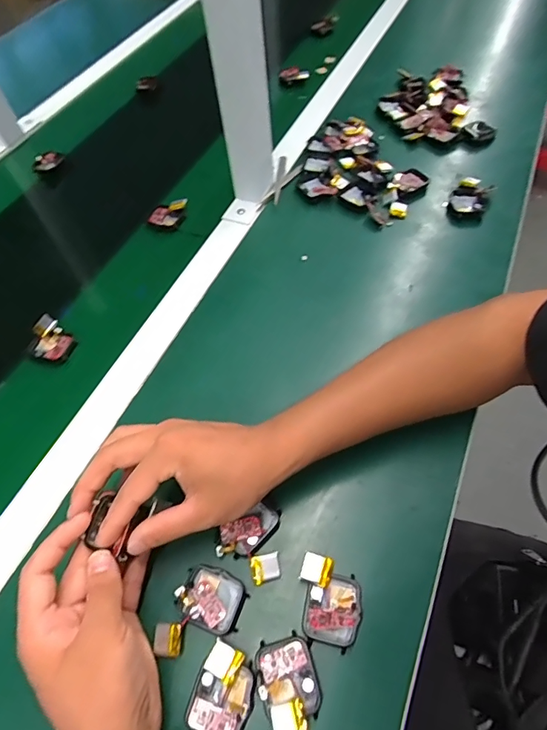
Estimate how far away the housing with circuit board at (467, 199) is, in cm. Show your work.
Opposite edges: (474, 177), (462, 221)
Real size ≈ 5.6 cm
Size in the image = √((474 - 462)² + (221 - 177)²) = 46 px
Focal length ≈ 440 px
Distance from the camera = focal length × real size / size in the image = 440 × 5.6 / 46 = 53.6 cm
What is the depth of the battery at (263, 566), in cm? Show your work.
Opposite edges: (250, 572), (279, 565)
Real size ≈ 2.2 cm
Size in the image = √((279 - 250)² + (572 - 565)²) = 30 px
Distance from the camera = focal length × real size / size in the image = 440 × 2.2 / 30 = 32.3 cm
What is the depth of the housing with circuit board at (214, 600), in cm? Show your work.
Opposite edges: (176, 588), (238, 618)
Real size ≈ 5.0 cm
Size in the image = √((238 - 176)² + (618 - 588)²) = 69 px
Distance from the camera = focal length × real size / size in the image = 440 × 5.0 / 69 = 31.9 cm
